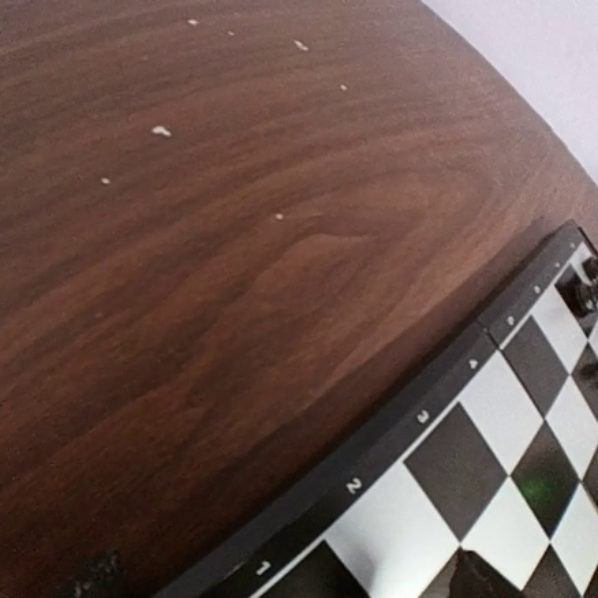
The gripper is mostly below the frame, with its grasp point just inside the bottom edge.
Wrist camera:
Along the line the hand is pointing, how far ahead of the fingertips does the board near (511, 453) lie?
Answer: Approx. 46 mm
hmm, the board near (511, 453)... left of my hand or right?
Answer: Right
